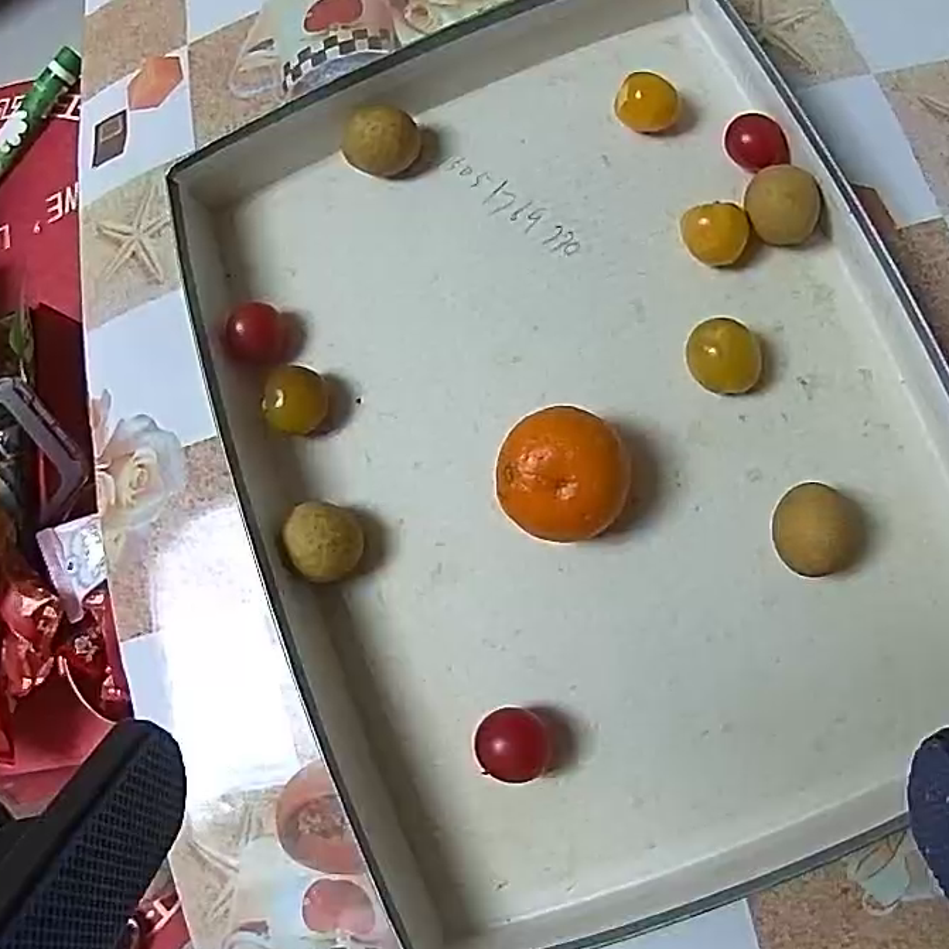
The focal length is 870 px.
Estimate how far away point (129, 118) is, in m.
0.339
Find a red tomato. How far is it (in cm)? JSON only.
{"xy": [514, 738], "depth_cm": 24.4}
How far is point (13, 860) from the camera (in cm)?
7.7
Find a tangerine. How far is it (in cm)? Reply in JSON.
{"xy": [560, 471], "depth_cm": 24.1}
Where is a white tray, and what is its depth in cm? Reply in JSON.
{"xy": [741, 707], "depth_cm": 25.4}
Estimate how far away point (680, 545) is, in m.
0.266
